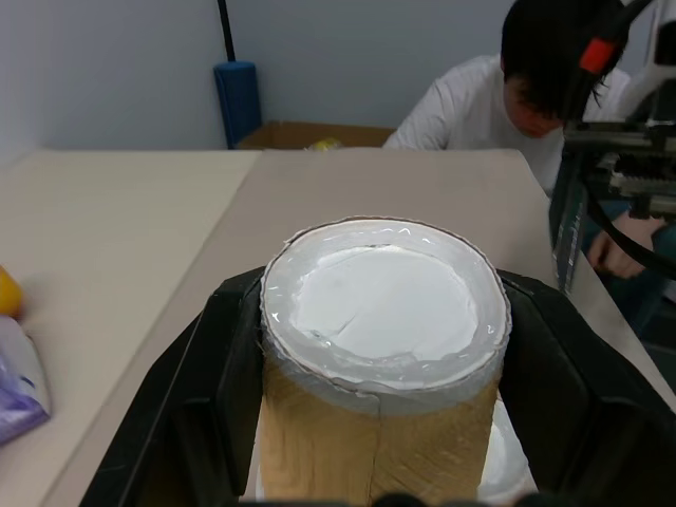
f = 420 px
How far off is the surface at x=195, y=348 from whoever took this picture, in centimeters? 6.6 centimeters, roughly.
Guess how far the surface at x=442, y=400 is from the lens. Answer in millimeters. 69 millimeters, roughly.
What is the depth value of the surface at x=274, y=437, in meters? It's roughly 0.086 meters from the lens.
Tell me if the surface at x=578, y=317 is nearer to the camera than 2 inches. no
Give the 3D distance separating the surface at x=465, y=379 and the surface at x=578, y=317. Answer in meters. About 0.023 meters apart.
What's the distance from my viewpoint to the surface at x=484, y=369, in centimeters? The depth is 7.2 centimeters.
